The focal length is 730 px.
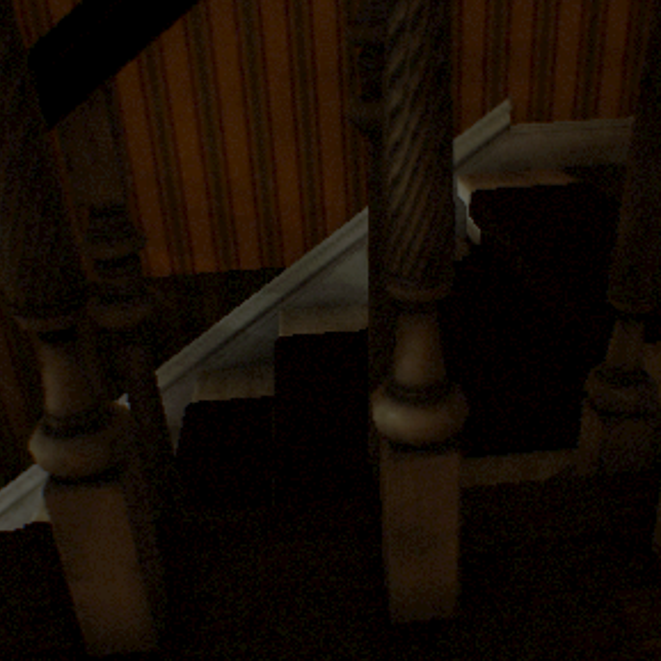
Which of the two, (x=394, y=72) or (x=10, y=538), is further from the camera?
(x=10, y=538)

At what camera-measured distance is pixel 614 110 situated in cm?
252

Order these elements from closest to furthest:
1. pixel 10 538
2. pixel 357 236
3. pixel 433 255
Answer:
pixel 433 255 → pixel 10 538 → pixel 357 236

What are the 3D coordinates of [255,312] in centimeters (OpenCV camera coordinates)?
(-28, -7, 276)

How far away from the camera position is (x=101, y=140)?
835 mm

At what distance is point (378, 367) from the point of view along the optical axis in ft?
3.26

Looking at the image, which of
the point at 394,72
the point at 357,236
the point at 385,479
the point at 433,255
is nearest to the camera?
the point at 394,72

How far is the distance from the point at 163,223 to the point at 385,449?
2.02 m

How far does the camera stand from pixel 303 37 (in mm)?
2361

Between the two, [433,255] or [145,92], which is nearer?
[433,255]

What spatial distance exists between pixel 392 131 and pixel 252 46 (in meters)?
1.93

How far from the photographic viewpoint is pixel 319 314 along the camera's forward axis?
2710mm

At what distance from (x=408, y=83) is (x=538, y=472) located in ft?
3.38

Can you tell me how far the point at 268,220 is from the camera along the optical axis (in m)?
2.62

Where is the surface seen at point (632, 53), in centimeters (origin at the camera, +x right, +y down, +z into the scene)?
(103, -94, 244)

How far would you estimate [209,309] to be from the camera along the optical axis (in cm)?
276

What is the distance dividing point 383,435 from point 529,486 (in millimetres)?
366

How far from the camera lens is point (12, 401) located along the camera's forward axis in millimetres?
2877

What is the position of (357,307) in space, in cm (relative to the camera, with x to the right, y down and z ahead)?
(11, -9, 274)

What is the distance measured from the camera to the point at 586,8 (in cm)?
237

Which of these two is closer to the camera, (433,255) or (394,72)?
(394,72)

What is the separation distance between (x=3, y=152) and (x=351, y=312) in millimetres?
2146
